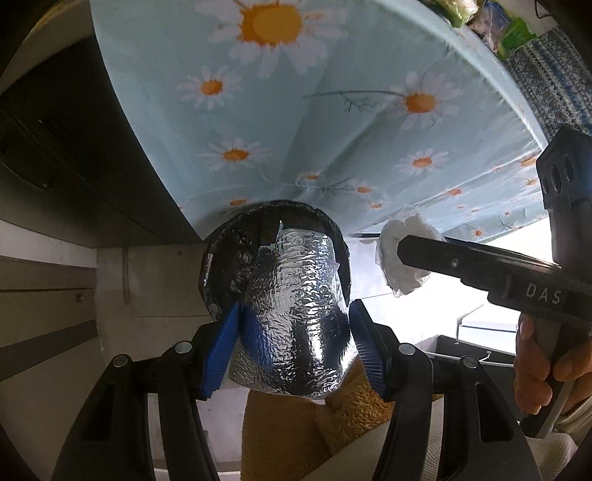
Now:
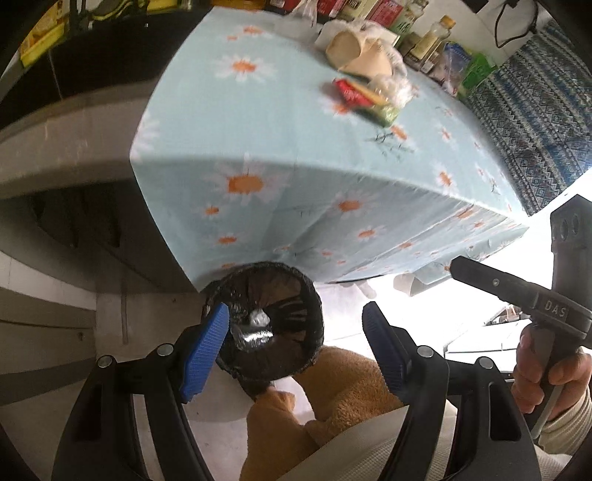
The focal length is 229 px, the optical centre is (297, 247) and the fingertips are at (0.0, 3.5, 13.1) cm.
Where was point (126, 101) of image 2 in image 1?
out of view
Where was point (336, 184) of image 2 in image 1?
[413, 54]
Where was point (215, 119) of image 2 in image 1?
out of view
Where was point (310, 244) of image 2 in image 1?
[346, 173]
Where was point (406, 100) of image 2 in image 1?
[471, 11]
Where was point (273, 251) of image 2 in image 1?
[296, 182]
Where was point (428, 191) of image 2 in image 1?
[511, 108]
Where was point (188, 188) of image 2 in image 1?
[174, 37]
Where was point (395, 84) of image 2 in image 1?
out of view
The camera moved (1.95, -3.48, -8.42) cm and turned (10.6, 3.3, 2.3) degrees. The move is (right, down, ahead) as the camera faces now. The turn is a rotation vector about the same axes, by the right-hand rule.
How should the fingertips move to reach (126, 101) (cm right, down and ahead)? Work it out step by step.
Same point in image 1: out of view, so can't triangulate
Depth ~ 11.4 cm
Right of the camera ~ -13.4 cm
Down from the camera ~ -11.5 cm
Offset = (right, down, depth) - fingertips = (-13.4, -11.5, 11.4) - (0.0, 3.5, 13.1) = (-13.4, -15.0, -1.7) cm
Is that point where the fingertips would close? no
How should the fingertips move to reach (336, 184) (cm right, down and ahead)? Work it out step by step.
Same point in image 1: (413, 54)
Lens distortion: too large to triangulate
Depth ~ 17.8 cm
Right of the camera ~ 3.2 cm
Down from the camera ~ -5.1 cm
Offset = (right, down, depth) - fingertips = (3.2, -5.1, 17.8) - (0.0, 3.5, 13.1) = (3.2, -8.6, 4.7) cm
Is that point where the fingertips would close? no
